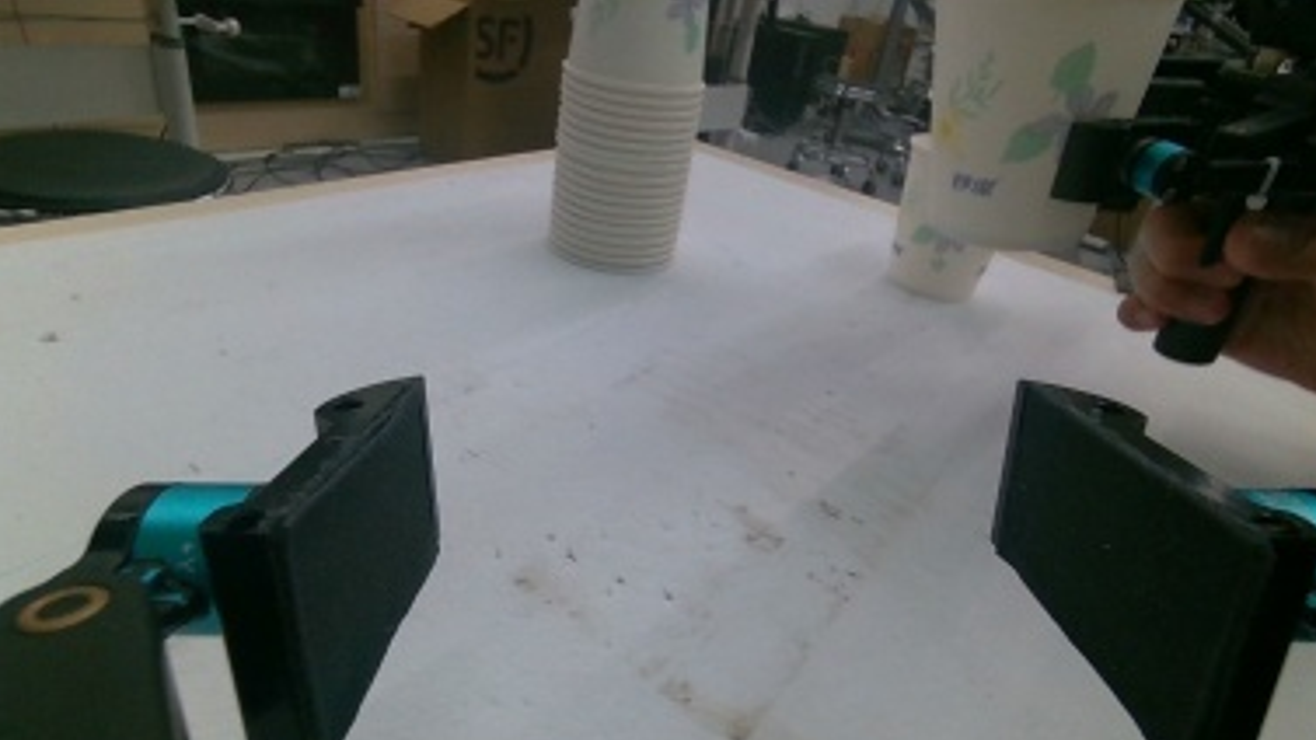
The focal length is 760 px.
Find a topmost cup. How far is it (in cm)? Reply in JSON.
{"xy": [637, 33], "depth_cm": 34.4}
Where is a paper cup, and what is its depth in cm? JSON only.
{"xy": [1048, 57], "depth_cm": 21.6}
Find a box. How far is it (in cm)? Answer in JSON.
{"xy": [497, 40], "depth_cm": 247.9}
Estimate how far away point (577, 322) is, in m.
0.346
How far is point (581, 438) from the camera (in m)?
0.271
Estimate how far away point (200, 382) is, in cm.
26.3
